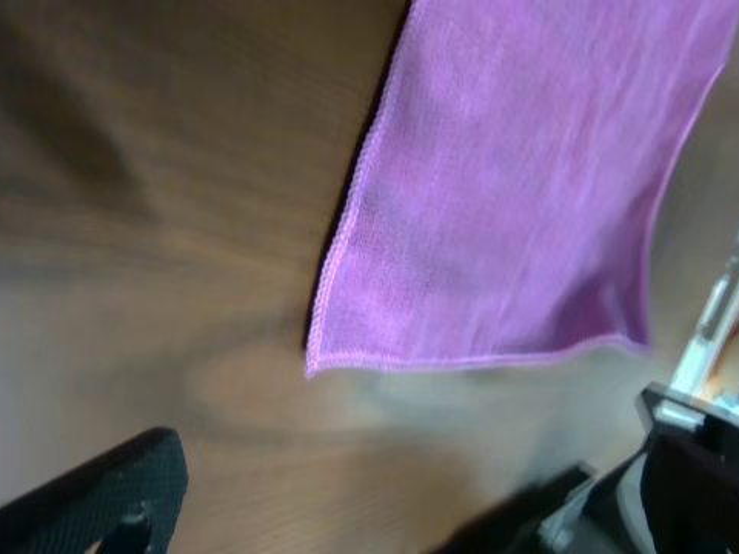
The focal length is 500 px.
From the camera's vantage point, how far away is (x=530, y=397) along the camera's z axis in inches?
15.14

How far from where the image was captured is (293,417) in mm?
207

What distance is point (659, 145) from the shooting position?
361 millimetres

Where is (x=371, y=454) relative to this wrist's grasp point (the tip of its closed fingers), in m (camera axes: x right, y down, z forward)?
(-0.005, 0.058, 0.163)

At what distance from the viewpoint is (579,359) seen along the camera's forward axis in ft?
1.410

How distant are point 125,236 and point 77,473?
0.074 meters

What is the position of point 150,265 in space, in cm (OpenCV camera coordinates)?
(-6.0, -0.3, 14.3)

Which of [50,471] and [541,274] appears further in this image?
[541,274]

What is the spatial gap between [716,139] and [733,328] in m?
0.787

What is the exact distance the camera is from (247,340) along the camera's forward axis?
0.176 metres

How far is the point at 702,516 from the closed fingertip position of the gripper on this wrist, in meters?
0.050

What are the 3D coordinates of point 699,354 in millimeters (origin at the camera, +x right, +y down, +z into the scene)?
(754, 178, 1078)

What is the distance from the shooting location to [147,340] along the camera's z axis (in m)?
0.151

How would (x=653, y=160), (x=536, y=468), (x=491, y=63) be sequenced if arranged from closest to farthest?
(x=491, y=63) → (x=653, y=160) → (x=536, y=468)

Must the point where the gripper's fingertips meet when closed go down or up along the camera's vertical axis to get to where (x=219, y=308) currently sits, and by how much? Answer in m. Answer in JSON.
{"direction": "up", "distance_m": 0.024}

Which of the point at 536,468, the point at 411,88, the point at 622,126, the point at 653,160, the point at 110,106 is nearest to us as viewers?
the point at 110,106

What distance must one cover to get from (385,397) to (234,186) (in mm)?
138

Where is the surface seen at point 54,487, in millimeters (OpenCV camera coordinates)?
(-44, 29, 73)

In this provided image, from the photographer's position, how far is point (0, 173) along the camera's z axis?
0.371ft

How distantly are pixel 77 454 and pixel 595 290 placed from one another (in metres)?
0.319

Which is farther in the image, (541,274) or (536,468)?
(536,468)

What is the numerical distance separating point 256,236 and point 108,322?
4.8 centimetres

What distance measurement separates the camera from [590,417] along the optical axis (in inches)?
21.18

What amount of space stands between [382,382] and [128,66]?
0.550 ft

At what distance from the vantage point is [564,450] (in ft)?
1.676

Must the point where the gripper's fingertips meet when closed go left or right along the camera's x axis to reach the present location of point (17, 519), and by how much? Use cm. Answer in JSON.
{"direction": "left", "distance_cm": 5.0}

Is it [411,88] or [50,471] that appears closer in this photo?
[50,471]
